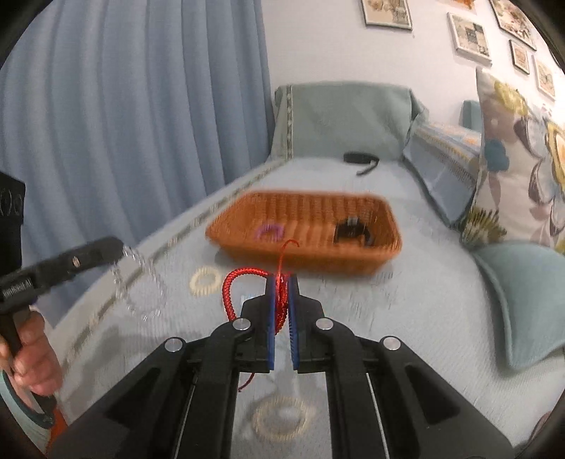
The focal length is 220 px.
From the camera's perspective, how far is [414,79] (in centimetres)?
87.3

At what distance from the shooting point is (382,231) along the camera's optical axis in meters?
0.33

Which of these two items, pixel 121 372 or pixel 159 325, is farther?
pixel 159 325

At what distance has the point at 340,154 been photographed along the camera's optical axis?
1075 mm

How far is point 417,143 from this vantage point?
79.8cm

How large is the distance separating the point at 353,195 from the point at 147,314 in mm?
415

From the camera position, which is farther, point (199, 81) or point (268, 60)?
point (268, 60)

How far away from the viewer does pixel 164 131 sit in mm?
608

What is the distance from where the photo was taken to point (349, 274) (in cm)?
29.7

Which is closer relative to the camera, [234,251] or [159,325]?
[159,325]

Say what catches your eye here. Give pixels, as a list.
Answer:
- red braided cord [235,286]

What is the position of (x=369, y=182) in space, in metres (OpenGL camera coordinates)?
(0.293, 0.157, -0.673)

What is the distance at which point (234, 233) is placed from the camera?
384 millimetres

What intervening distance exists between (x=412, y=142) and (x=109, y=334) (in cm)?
124.4

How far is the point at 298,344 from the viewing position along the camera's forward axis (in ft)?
0.24

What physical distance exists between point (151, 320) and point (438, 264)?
1.530 ft

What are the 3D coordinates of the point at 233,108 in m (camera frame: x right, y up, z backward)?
(-0.211, 0.537, -0.844)

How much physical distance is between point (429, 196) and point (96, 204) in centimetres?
96.9
